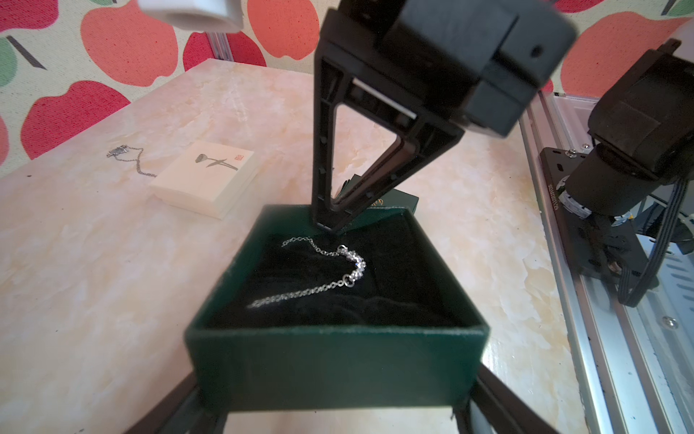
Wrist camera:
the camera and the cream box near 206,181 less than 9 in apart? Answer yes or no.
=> no
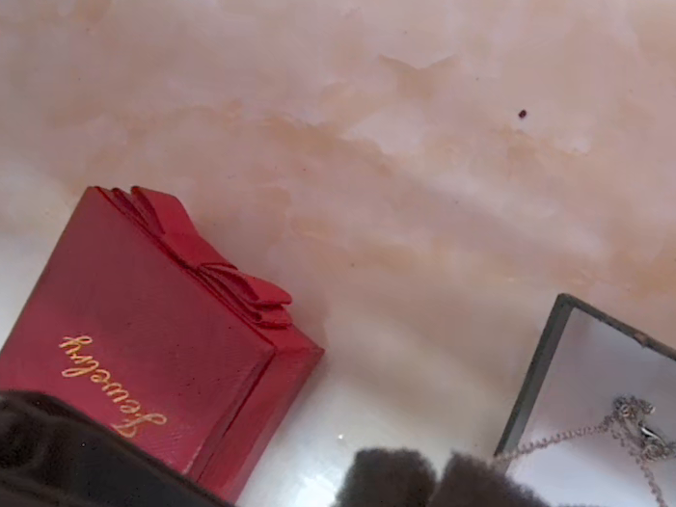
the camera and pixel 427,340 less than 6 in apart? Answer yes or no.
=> no
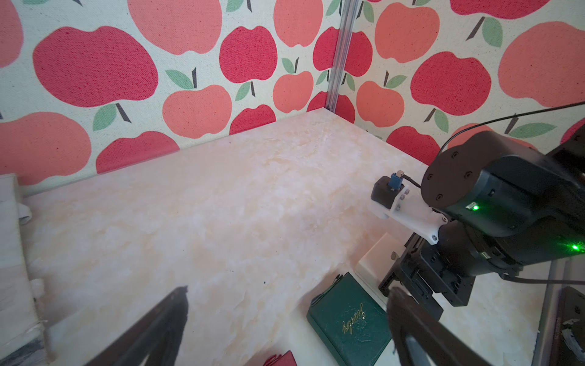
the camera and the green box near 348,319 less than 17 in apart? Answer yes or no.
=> yes
